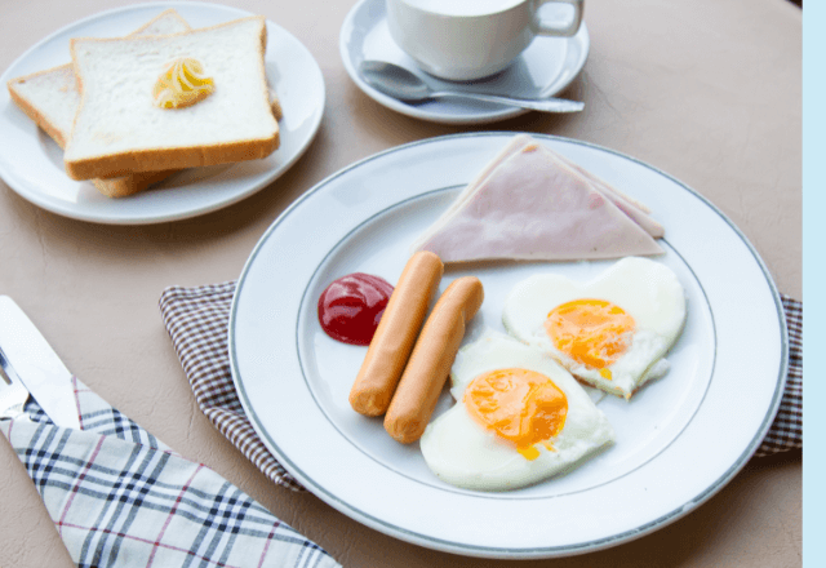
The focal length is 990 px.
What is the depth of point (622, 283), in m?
0.487
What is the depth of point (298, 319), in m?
0.482
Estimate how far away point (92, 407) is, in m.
0.446
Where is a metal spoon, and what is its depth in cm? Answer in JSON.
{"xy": [423, 92], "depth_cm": 58.4}
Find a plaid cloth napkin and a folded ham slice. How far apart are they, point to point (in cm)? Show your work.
Plaid cloth napkin: pixel (227, 416), depth: about 44.8 cm
Folded ham slice: pixel (540, 214), depth: about 51.6 cm
Offset in the image plane: about 17.8 cm
Depth offset = 51.6 - 44.8 = 6.8 cm
Distance = sqrt(offset in the image plane^2 + depth offset^2) = sqrt(17.8^2 + 6.8^2) = 19.1 cm
